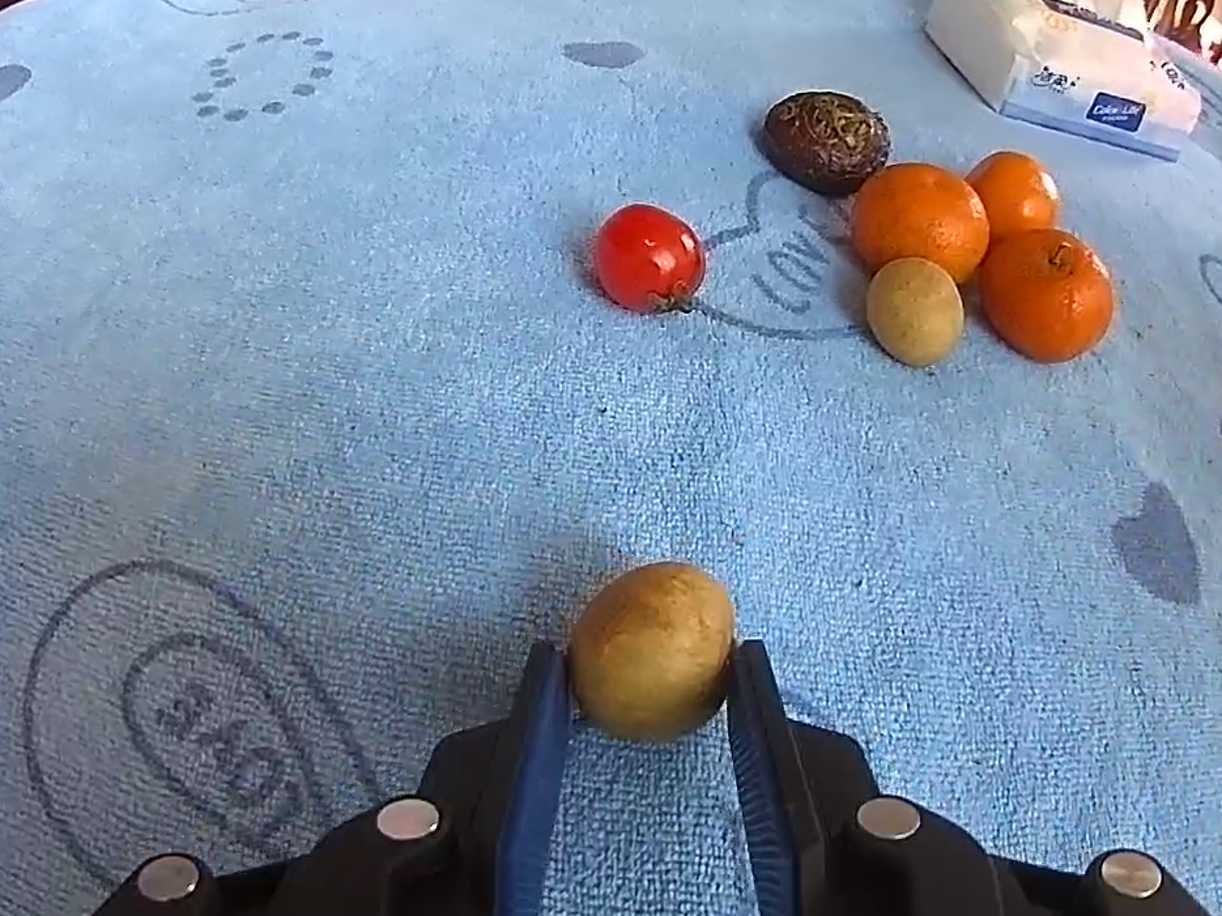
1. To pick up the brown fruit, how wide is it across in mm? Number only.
24
